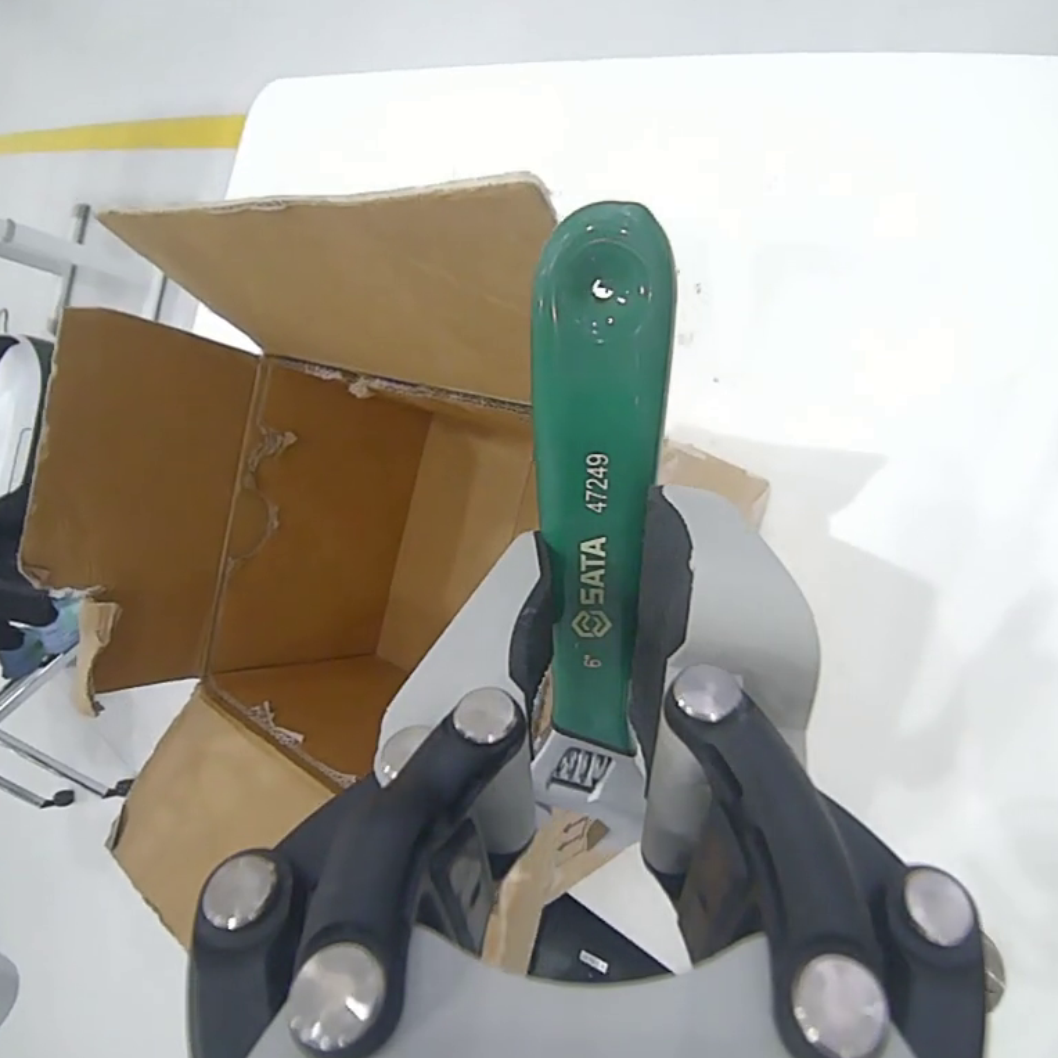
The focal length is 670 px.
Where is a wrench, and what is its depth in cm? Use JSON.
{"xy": [604, 392], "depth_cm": 10.0}
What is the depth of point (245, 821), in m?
0.390
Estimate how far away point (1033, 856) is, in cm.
33.3
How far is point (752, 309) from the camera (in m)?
0.421
